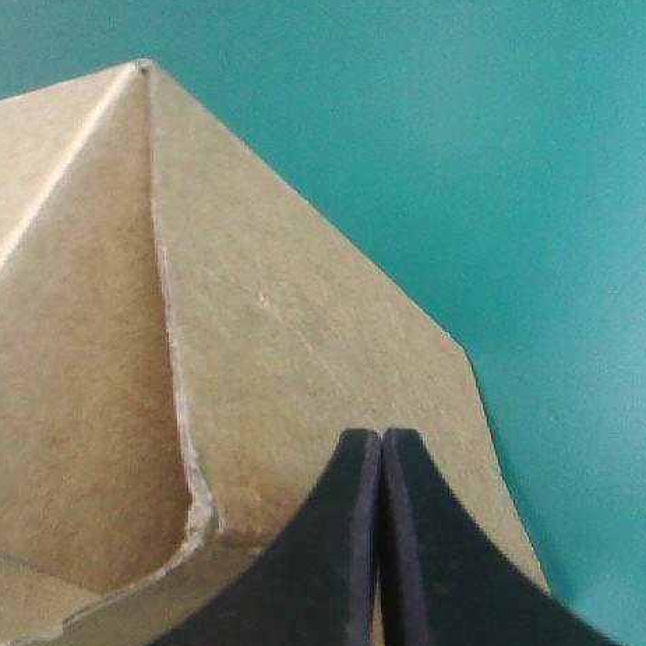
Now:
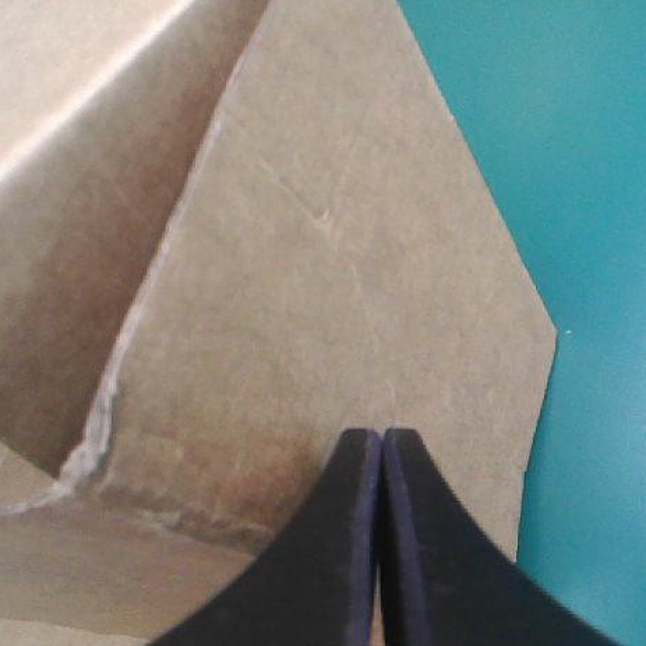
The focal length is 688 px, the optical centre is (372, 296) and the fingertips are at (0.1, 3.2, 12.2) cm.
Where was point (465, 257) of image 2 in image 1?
[369, 305]
